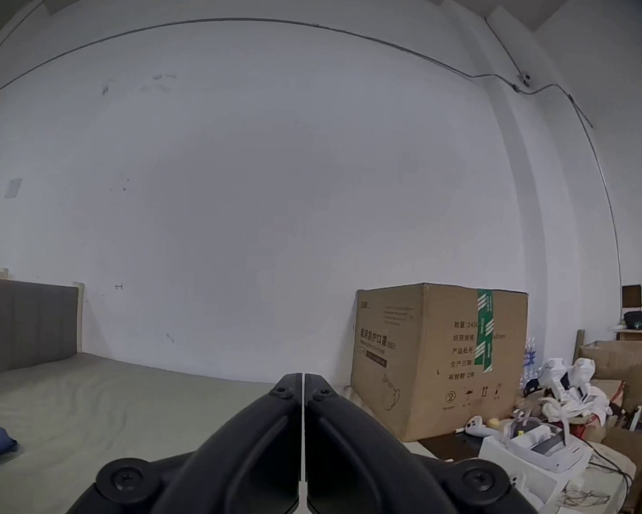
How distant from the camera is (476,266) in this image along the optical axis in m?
1.495

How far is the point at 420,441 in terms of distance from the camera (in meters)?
0.599

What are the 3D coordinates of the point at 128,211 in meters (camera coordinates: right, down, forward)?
(-1.043, -0.271, 1.106)

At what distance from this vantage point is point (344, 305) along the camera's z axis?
49.92 inches

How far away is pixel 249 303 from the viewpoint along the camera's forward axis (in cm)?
117.1

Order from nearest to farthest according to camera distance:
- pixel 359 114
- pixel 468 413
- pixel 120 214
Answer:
pixel 468 413 → pixel 120 214 → pixel 359 114

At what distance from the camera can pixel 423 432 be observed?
62.0 centimetres

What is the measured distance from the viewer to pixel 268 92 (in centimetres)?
139.6

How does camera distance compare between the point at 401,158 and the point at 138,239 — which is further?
the point at 401,158

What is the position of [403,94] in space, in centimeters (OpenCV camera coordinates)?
(64.4, -124.4, 162.6)

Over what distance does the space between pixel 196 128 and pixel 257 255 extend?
868 mm

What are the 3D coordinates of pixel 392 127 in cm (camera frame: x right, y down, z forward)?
(48.8, -87.1, 153.0)

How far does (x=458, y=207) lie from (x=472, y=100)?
129.3 cm

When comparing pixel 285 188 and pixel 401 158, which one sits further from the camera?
pixel 401 158

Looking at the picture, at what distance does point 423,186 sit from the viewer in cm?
149.5

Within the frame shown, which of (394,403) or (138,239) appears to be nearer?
(394,403)

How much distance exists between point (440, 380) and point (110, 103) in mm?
2441

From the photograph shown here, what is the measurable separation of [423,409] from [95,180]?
197.3 centimetres

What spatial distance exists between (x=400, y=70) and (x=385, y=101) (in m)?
0.509

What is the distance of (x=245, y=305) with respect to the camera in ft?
3.824

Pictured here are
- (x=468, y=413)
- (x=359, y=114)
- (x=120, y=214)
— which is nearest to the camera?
(x=468, y=413)

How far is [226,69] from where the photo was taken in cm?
137.3

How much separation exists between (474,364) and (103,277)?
1728mm
